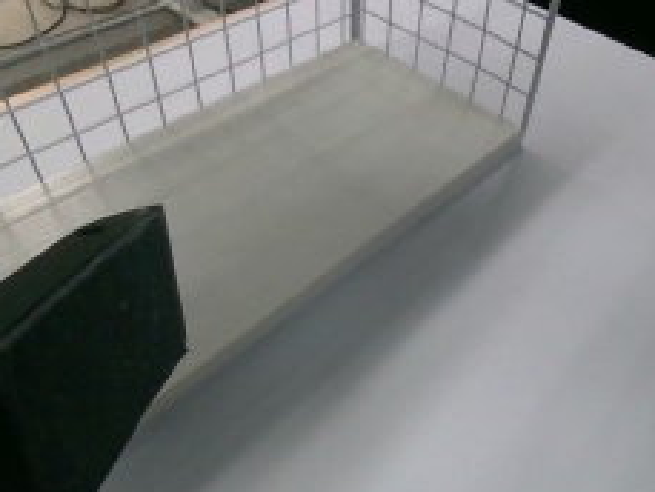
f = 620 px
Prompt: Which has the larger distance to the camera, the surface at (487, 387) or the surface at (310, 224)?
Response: The surface at (310, 224)

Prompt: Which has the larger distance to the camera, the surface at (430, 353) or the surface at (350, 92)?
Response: The surface at (350, 92)

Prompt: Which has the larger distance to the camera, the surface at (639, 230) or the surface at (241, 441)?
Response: The surface at (639, 230)

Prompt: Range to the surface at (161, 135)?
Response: 0.377 meters

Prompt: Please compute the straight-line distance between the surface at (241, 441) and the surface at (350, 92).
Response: 0.239 meters

